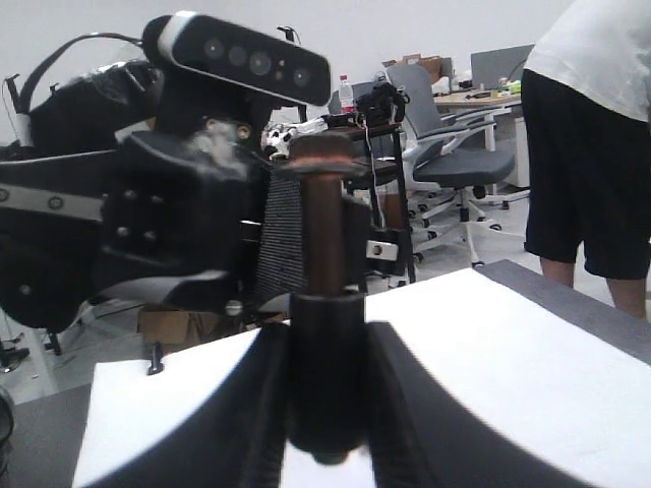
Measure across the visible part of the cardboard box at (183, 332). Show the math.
Physical span ≈ 33.2 cm
Endpoints: (138, 327), (215, 336)
Span in pixels = √((215 − 138)² + (336 − 327)²) = 78 px
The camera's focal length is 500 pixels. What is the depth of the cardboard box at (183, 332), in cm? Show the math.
Depth = focal length × physical span ÷ span in pixels = 500 × 33.2 ÷ 78 = 212.8 cm
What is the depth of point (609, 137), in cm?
120.0
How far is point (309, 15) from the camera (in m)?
4.081
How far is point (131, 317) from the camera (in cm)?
263.9
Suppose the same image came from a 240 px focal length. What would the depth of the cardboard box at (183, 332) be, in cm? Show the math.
Depth = focal length × physical span ÷ span in pixels = 240 × 33.2 ÷ 78 = 102.2 cm
